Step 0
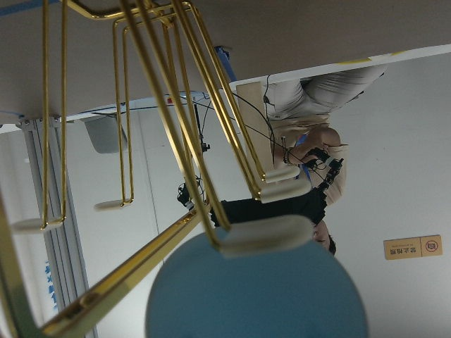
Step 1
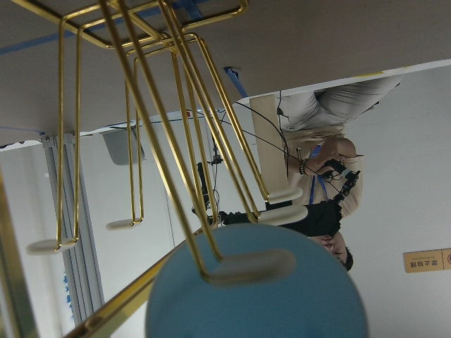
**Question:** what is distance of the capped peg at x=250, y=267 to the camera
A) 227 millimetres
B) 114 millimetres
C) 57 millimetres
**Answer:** B

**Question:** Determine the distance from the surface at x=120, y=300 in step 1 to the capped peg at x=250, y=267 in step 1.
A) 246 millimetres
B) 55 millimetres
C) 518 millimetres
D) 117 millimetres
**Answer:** B

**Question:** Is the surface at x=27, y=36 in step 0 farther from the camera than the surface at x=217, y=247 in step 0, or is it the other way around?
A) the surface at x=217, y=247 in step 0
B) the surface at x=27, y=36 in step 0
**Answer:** B

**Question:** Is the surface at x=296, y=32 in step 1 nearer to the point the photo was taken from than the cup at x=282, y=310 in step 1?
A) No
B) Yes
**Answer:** A

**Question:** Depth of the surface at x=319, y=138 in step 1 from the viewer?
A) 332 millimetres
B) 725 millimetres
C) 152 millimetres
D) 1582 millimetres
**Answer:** D

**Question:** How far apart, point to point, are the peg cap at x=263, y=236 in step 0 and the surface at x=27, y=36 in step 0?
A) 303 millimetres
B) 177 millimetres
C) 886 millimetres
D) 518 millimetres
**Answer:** A

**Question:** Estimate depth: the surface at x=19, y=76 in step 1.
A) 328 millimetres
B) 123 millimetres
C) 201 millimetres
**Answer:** A

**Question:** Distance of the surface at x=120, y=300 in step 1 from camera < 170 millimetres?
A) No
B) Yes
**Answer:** B

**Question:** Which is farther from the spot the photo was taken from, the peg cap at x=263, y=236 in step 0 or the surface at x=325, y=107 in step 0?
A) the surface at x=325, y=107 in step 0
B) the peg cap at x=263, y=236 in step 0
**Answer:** A

